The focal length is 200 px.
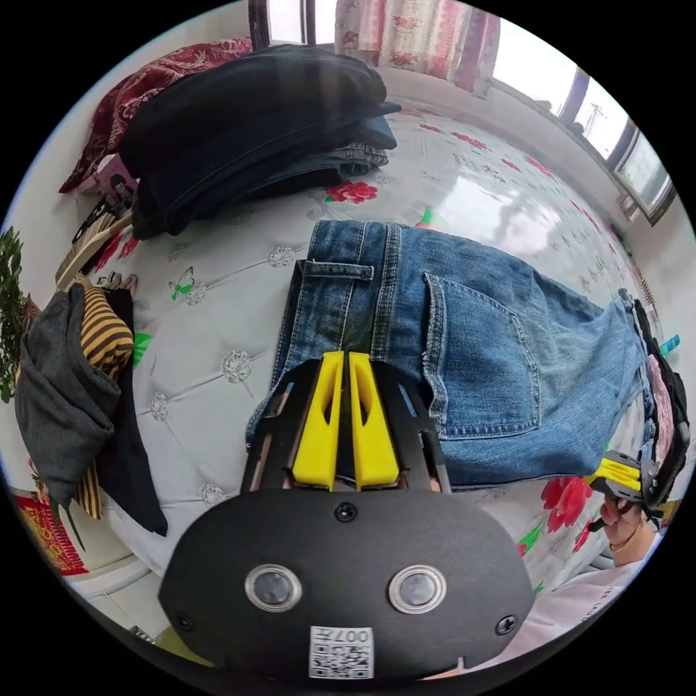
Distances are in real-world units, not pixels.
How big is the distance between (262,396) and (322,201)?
28.6 centimetres

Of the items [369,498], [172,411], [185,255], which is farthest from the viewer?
[185,255]

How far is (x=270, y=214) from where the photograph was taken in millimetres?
251

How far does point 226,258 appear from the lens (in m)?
0.227

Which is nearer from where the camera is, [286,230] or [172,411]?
[172,411]

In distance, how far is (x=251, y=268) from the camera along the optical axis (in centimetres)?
22.3

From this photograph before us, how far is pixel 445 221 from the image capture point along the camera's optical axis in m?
0.259

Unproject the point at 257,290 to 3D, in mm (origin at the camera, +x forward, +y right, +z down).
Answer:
(215, -108, -72)

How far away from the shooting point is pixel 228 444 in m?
0.170

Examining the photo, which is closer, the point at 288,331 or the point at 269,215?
the point at 288,331

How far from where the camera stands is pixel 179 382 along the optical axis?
0.183 metres

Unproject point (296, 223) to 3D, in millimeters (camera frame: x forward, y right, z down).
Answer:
(245, -76, -180)

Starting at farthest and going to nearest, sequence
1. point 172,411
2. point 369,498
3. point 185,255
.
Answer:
point 185,255 → point 172,411 → point 369,498

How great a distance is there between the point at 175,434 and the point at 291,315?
0.192m

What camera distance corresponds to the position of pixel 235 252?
0.753 feet

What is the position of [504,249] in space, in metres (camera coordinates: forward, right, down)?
(0.254, 0.254, -0.172)

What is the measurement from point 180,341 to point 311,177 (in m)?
0.313

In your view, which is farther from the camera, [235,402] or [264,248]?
[264,248]

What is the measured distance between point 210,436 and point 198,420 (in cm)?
2.3

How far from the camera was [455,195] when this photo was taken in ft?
0.942

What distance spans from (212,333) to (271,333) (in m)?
0.074

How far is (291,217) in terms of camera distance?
0.816 ft

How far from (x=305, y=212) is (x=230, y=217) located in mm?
128
